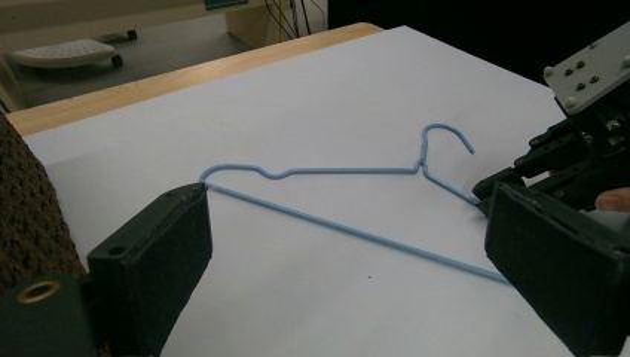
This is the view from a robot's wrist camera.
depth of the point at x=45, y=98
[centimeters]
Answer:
The depth is 134.9 cm.
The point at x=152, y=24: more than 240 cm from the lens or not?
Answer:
No
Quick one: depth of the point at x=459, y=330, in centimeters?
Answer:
Estimated at 22.2 cm.
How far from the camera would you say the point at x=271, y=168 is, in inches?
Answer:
Depth: 12.8 in.
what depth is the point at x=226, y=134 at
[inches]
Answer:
It's roughly 14.1 in from the lens.
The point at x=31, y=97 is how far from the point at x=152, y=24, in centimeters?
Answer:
Looks like 61.8 cm.
